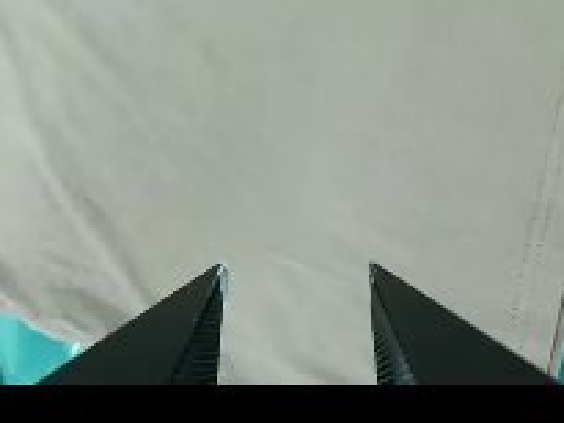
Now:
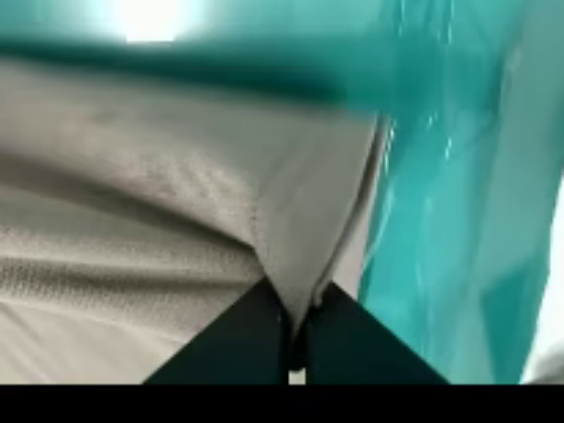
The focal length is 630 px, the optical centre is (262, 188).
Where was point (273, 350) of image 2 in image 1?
on the gripper
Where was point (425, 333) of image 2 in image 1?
out of view
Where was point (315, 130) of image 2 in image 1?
out of view
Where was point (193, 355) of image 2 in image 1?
on the gripper
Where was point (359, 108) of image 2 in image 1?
out of view
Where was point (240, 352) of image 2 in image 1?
on the gripper
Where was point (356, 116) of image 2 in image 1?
out of view
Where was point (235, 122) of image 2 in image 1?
out of view
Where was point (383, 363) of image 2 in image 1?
on the gripper
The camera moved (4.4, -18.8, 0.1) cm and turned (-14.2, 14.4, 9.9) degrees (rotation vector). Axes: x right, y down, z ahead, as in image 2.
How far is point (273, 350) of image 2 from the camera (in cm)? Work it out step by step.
Match in image 1: it moves with the camera, so can't triangulate
Estimated depth ≈ 11.8 cm
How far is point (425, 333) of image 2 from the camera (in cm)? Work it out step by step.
Match in image 1: out of view, so can't triangulate
Estimated depth ≈ 29.5 cm
